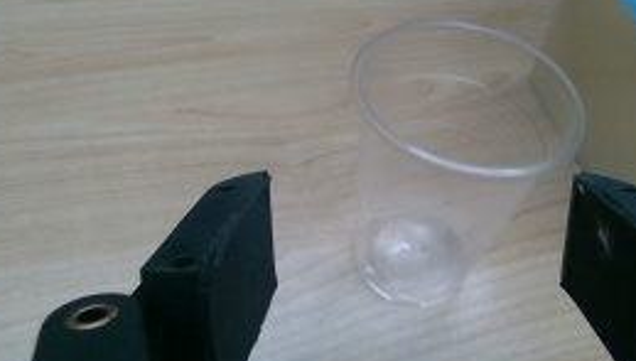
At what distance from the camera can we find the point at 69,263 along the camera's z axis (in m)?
0.217

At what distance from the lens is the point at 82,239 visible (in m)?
0.224

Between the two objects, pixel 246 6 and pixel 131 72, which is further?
pixel 246 6

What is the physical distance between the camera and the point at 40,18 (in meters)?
0.313

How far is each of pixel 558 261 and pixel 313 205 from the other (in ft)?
0.372

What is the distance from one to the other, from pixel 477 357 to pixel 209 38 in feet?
0.737

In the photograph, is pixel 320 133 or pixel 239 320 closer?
pixel 239 320

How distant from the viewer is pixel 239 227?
0.274 ft

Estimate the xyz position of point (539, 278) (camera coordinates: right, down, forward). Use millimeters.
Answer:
(97, 43, 224)

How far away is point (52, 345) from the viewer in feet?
0.212

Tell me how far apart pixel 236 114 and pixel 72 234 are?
3.74 inches

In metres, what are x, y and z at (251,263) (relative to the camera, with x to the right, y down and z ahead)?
(-0.011, 0.014, 0.090)

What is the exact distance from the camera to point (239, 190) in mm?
94

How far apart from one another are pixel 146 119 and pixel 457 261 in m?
0.165

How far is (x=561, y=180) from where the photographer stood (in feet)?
0.858

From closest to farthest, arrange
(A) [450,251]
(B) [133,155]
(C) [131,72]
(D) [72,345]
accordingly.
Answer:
(D) [72,345]
(A) [450,251]
(B) [133,155]
(C) [131,72]

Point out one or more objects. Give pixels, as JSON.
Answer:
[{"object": "clear plastic cup", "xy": [467, 158]}]

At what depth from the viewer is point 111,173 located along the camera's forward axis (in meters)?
0.246
